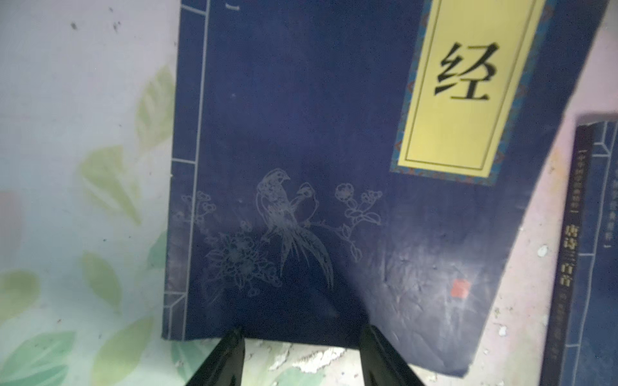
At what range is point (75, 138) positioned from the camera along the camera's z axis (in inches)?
3.33

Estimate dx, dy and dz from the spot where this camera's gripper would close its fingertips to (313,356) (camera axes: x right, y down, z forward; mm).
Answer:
(5, 17, 9)

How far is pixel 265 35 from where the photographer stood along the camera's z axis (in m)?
0.083

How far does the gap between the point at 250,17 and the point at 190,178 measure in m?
0.063

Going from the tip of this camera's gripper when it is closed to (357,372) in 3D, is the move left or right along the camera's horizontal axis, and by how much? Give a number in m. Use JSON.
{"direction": "right", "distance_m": 0.027}

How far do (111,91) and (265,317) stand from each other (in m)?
0.108

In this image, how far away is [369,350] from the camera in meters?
0.081

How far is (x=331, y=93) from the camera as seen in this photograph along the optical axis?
0.087 m

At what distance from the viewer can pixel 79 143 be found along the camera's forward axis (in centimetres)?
8.5

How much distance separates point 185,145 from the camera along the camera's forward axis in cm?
8.9

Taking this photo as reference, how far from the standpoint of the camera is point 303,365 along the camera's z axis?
104mm

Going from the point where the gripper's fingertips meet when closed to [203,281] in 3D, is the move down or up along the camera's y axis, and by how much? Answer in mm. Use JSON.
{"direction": "up", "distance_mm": 19}

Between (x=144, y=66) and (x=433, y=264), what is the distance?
0.143 m

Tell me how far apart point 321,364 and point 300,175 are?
0.086 metres

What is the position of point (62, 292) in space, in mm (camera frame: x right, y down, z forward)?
(-100, 34, 90)

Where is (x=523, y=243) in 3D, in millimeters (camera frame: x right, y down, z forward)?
(110, 17, 108)

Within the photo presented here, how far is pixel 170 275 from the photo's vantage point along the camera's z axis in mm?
95

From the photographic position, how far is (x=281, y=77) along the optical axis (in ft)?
0.282

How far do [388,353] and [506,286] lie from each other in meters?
0.089

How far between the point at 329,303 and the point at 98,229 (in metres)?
0.103

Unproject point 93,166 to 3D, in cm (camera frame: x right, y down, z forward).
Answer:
(-8.3, -1.5, 8.6)

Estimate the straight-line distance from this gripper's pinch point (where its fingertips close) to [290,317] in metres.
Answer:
0.008
